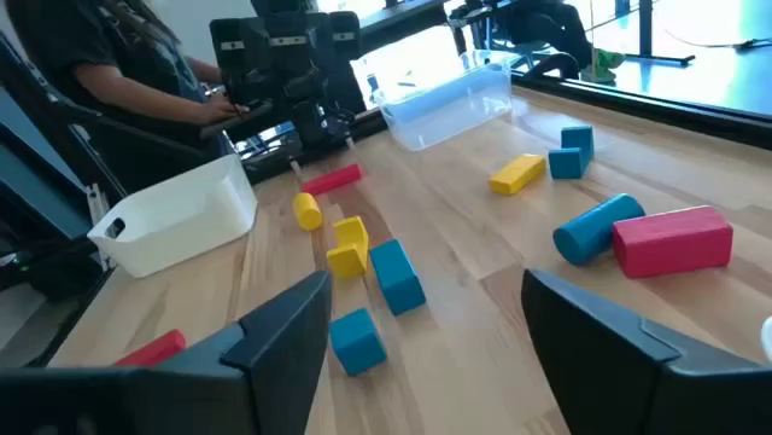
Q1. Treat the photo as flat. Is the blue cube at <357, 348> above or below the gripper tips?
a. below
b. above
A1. a. below

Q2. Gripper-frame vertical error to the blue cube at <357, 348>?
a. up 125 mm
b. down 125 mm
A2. b. down 125 mm

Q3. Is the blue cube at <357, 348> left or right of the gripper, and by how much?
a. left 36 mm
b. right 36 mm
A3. a. left 36 mm

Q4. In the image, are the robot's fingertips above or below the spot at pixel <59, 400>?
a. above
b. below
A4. a. above

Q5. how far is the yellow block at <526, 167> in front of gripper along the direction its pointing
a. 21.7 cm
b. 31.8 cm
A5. b. 31.8 cm

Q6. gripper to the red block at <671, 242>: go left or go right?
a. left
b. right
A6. b. right

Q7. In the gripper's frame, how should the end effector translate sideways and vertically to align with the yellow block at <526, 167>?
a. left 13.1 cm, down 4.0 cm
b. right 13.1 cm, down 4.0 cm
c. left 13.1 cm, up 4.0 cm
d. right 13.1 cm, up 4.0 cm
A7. b. right 13.1 cm, down 4.0 cm

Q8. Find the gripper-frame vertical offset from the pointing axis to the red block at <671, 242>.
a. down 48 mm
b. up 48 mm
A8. a. down 48 mm

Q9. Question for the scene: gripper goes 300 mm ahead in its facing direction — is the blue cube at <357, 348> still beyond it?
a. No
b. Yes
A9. a. No

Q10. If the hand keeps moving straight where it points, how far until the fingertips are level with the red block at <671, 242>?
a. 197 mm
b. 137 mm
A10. b. 137 mm

